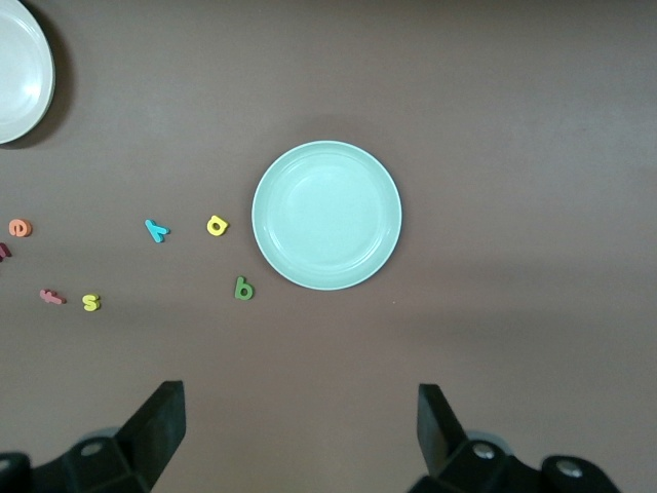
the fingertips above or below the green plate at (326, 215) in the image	Below
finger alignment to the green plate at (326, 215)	Right: 0.3 inches, up: 2.4 inches
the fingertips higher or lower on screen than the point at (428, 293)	Lower
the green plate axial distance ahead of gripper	15.4 inches
